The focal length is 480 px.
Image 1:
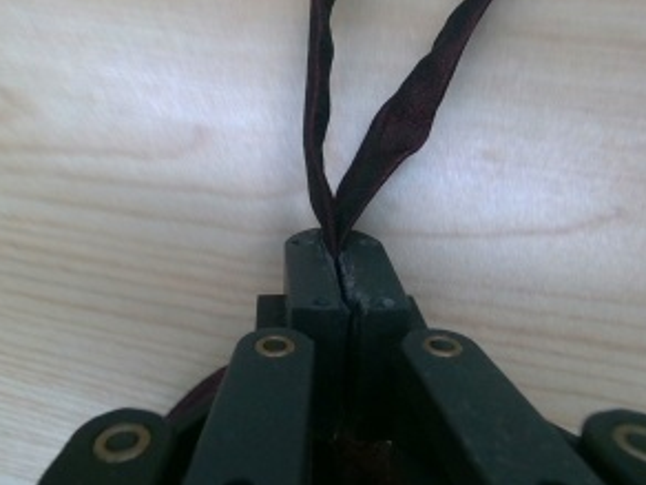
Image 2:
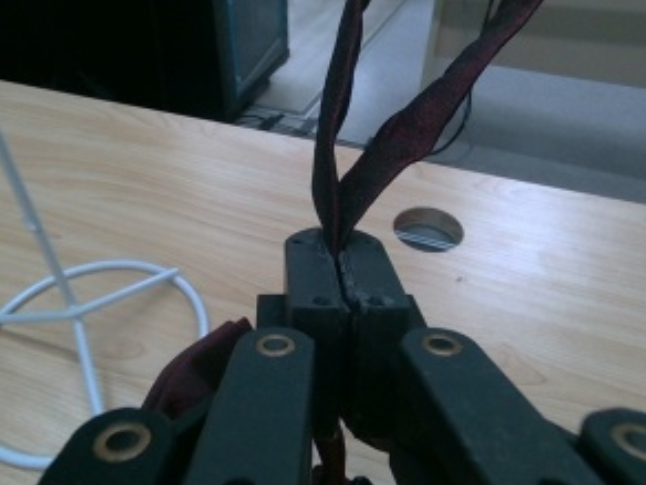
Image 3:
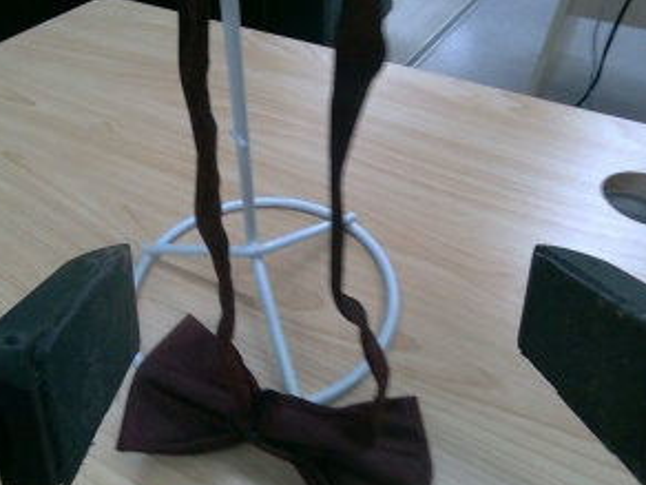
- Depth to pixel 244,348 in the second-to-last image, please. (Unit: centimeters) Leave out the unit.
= 7.0
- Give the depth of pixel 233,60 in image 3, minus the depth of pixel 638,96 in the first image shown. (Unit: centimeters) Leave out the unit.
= 4.9
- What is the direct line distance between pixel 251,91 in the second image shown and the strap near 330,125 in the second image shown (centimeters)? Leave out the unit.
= 188.1
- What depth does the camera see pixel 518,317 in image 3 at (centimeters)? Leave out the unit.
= 23.6
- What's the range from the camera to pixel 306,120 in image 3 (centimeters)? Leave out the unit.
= 35.0
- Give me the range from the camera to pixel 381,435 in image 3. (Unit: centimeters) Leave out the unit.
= 18.5
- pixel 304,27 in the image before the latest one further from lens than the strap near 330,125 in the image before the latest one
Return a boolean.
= true
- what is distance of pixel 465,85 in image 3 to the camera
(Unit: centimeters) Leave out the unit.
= 38.7
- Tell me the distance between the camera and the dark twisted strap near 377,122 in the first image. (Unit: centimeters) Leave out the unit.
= 10.7
